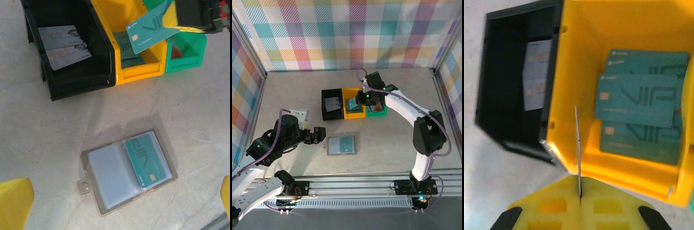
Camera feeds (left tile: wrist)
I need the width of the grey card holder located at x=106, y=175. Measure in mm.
102 mm.
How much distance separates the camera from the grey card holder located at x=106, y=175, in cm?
31.7 cm.
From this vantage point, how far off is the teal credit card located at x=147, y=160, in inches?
13.5 in.
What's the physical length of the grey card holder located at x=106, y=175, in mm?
168 mm.
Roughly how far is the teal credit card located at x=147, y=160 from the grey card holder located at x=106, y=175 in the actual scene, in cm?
7.8 cm.
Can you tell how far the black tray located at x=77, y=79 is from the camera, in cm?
31.5 cm.
